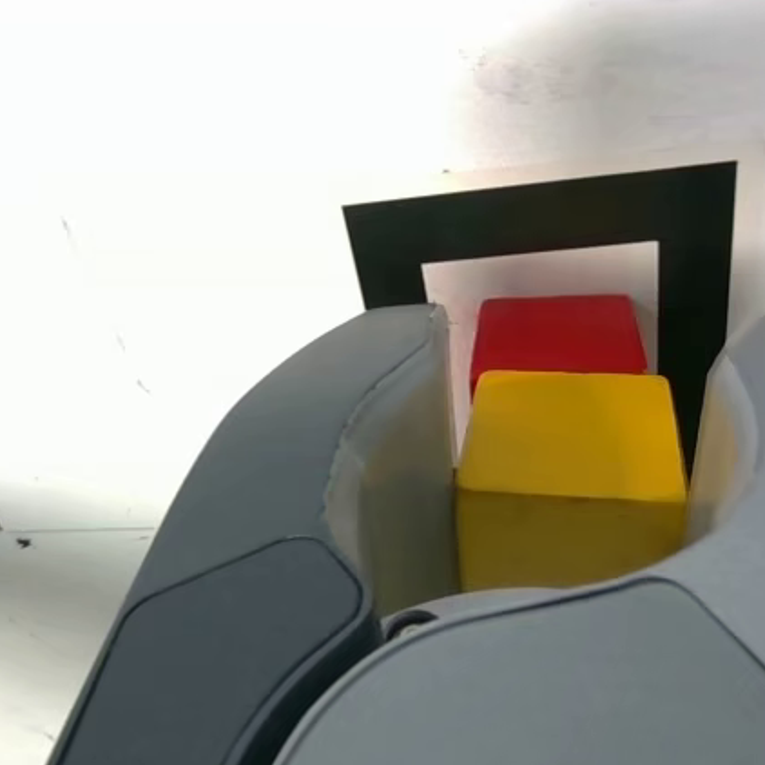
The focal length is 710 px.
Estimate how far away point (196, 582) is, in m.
0.072
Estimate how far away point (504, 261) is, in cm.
18.6
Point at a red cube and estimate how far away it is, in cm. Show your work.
Pixel: (557, 336)
Edge pixels: (473, 346), (639, 327)
Apparent size = sqrt((639 - 473)^2 + (346 - 327)^2) = 167 px
Physical size ≈ 4.0 cm
Depth = focal length * physical size / apparent size = 710 * 4.0 / 167 = 17.0 cm
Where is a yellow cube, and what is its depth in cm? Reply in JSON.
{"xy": [568, 472], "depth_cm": 12.0}
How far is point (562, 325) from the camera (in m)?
0.175
